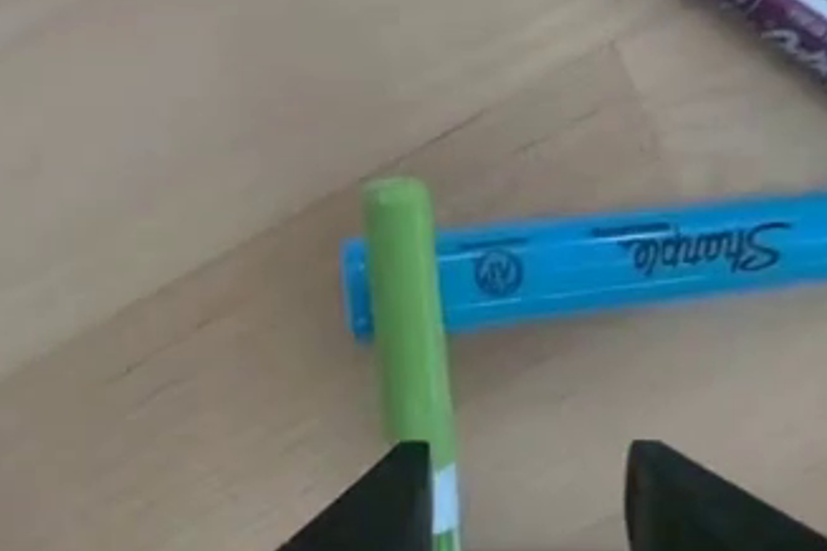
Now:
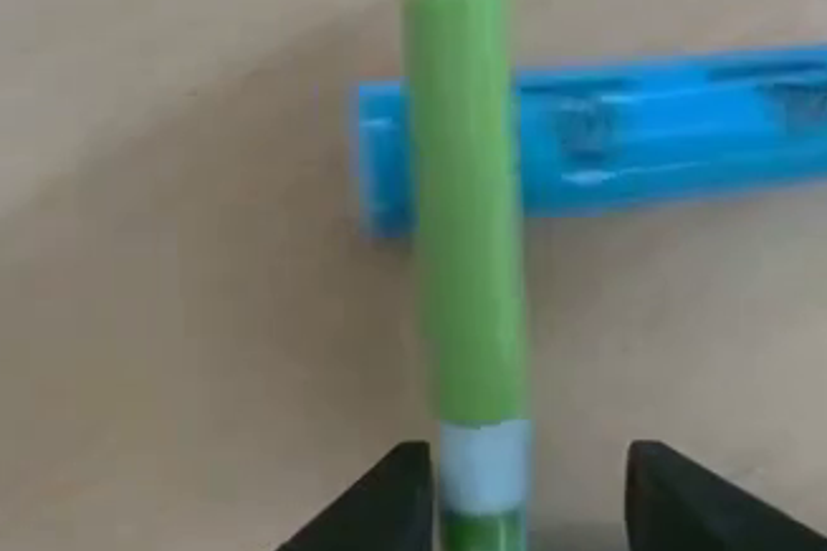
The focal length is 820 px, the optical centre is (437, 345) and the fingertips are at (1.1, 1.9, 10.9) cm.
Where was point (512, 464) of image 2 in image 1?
[452, 497]
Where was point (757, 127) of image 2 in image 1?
[622, 269]
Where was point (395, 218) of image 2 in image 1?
[368, 331]
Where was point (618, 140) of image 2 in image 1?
[524, 277]
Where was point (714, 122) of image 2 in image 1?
[591, 265]
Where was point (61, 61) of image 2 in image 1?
[147, 221]
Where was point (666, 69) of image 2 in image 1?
[559, 228]
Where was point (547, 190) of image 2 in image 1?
[472, 312]
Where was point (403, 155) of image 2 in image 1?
[372, 293]
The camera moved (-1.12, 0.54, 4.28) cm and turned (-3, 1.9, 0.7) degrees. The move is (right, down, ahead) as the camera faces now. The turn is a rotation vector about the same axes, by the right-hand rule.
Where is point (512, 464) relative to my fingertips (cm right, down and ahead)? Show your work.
Match in image 1: (452, 497)
Lens distortion: small
With the camera's turn undone = (452, 497) rotated by (3, -1.9, -0.7) degrees = (426, 453)
Disparity in x = 426 − 512 = -86 px
Pixels from centre = 426 − 437 = -11 px
Depth = (focal length × move right − pixels from centre × move ahead) / disparity = (820 × (-1.12) − (-11) × 4.28) / (-86) = (-918.4 − (-47.08)) / (-86) = -871.32 / (-86) = 10.1 cm
Right of the camera = (x − centre x) × depth / focal length = (512 − 437) × 10.1 / 820 = 0.9 cm
Down from the camera = (y − centre y) × depth / focal length = (464 − 345) × 10.1 / 820 = 1.5 cm
Offset = (right, down, depth) − fingertips = (0.9, 1.5, 10.1) − (1.1, 1.9, 10.9) = (-0.2, -0.4, -0.8) cm
Between the fingers? yes
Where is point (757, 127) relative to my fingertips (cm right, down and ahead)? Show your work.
Match in image 1: (622, 269)
Lens distortion: small
With the camera's turn undone = (622, 269) rotated by (3, -1.9, -0.7) degrees = (593, 224)
Disparity in x = 593 − 757 = -164 px
Pixels from centre = 593 − 437 = 156 px
Depth = (focal length × move right − pixels from centre × move ahead) / disparity = (820 × (-1.12) − 156 × 4.28) / (-164) = (-918.4 − 667.68) / (-164) = -1586.08 / (-164) = 9.7 cm
Right of the camera = (x − centre x) × depth / focal length = (757 − 437) × 9.7 / 820 = 3.8 cm
Down from the camera = (y − centre y) × depth / focal length = (127 − 345) × 9.7 / 820 = -2.6 cm
Offset = (right, down, depth) − fingertips = (3.8, -2.6, 9.7) − (1.1, 1.9, 10.9) = (2.7, -4.5, -1.2) cm
Between the fingers? no
